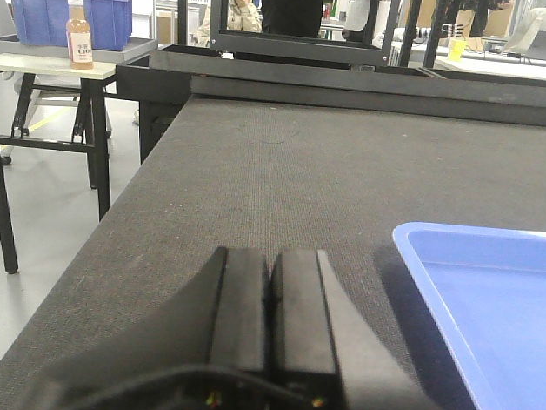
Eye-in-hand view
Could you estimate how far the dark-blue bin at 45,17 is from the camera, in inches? 46.6
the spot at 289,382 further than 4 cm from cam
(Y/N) Y.
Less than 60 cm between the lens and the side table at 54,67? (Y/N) N.
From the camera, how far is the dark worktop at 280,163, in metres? 0.610
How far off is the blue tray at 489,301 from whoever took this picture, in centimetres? 35.8
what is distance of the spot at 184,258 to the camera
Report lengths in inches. 14.5
